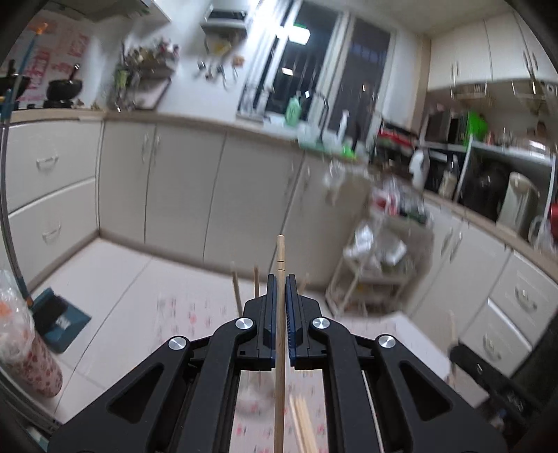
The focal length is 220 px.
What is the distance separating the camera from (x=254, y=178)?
1.014 meters

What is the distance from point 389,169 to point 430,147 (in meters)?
0.616

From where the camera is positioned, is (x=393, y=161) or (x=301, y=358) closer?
(x=301, y=358)

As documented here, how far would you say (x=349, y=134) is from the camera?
1.645 metres

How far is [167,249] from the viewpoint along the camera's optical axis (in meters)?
1.153

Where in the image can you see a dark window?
(314, 63)

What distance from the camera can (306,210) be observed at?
1.080 m

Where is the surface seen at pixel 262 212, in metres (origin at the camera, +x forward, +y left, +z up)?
(1.072, 0.076, 0.075)

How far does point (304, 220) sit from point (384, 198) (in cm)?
42.1

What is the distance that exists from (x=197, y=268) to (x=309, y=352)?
1.258 m

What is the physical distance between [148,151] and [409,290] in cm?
162.9

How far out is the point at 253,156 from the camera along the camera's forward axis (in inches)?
38.52

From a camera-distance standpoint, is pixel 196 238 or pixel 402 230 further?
pixel 196 238

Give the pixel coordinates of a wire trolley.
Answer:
(377, 254)

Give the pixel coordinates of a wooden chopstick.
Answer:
(280,314)

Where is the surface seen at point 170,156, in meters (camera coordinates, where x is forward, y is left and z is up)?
(0.957, 0.541, 0.356)

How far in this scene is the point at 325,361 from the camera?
0.068 m

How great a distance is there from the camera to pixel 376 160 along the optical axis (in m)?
1.300

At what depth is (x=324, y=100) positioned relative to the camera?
1531mm

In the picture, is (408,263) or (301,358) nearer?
(301,358)
